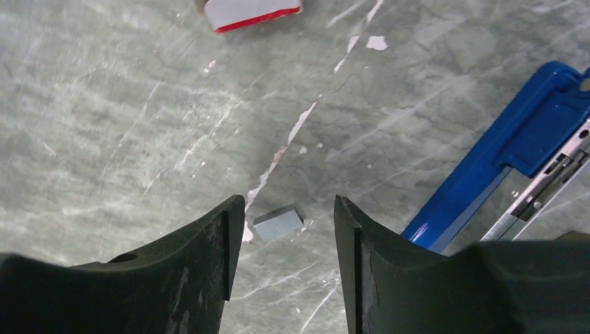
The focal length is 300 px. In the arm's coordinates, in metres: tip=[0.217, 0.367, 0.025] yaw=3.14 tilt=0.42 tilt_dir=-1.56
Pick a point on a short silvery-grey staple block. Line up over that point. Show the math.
Short silvery-grey staple block: at (279, 222)
Going straight down, the gripper lands at: (290, 186)
Error right in the picture ≈ -0.007 m
Error up in the picture ≈ -0.022 m
Picture right, in the arm's axes = (cos(yaw), sin(yaw)) = (cos(3.14), sin(3.14)) = (-1.000, 0.002)
Picture up, in the arm's axes = (-sin(yaw), cos(yaw)) = (-0.002, -1.000)
Move = error right × picture right + error up × picture up = -0.007 × (-1.000, 0.002) + (-0.022) × (-0.002, -1.000) = (0.007, 0.022) m
New position = tip + move = (0.217, 0.367) + (0.007, 0.022) = (0.224, 0.389) m
Length of the move = √(0.007² + 0.022²) = 0.023 m
Lined up already (within 0.02 m)? 0.023 ≥ 0.02, so no
